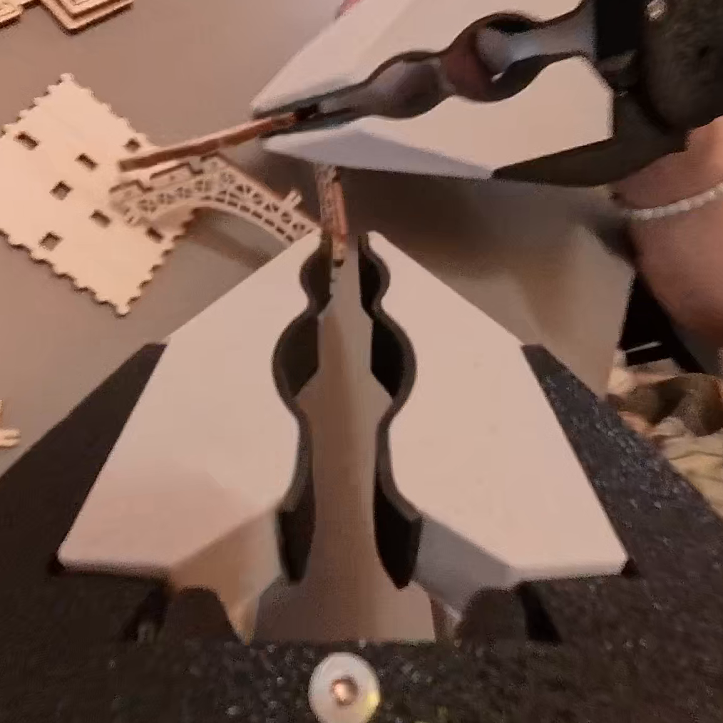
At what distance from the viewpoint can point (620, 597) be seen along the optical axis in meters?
0.065

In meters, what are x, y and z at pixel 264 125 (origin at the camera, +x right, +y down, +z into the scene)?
(-0.024, -0.059, 0.135)

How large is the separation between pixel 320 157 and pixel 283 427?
0.089 meters

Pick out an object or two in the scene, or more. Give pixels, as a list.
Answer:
- seemingly beaded bracelet (686, 206)

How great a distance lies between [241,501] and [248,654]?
0.066ft

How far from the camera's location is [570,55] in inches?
6.01

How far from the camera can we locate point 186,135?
0.530 feet

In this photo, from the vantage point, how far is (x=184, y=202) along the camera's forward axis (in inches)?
5.65

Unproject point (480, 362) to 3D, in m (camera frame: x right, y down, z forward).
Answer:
(0.019, -0.001, 0.094)

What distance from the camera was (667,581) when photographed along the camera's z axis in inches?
2.63

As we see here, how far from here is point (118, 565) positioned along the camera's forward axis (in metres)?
0.066

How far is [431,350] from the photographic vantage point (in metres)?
0.096

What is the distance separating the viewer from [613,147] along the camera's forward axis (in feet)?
0.553
